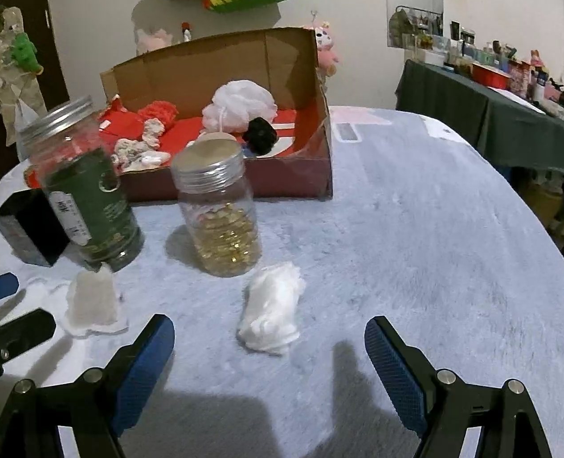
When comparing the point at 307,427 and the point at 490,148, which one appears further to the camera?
the point at 490,148

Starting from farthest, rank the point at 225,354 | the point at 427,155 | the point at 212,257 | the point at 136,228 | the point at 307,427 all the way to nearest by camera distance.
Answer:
the point at 427,155 → the point at 136,228 → the point at 212,257 → the point at 225,354 → the point at 307,427

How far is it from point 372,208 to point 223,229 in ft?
0.415

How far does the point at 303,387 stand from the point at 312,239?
104 millimetres

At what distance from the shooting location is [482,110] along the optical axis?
1.797ft

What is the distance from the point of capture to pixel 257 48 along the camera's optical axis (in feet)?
1.169

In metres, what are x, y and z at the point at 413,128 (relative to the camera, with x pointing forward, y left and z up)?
(0.355, -0.194, 0.149)

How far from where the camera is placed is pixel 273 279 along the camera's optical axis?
0.477 feet

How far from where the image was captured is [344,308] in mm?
149

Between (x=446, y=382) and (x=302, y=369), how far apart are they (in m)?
0.077

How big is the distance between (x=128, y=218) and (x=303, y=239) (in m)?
0.131

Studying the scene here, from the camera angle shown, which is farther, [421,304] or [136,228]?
[136,228]

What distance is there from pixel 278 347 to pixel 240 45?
0.417 m

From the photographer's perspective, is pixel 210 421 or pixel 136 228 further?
pixel 136 228

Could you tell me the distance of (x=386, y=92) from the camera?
1154 millimetres

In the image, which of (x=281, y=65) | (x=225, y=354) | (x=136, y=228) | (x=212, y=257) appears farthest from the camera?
(x=281, y=65)

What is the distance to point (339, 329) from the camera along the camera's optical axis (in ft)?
0.457

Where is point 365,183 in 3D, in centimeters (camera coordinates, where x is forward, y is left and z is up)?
(24.5, -7.8, 4.3)

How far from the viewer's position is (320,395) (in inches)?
4.42

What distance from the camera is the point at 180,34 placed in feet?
3.274

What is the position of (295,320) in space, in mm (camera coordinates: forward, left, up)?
(146, -8, -50)

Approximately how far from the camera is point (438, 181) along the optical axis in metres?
0.246

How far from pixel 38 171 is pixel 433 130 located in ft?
1.531
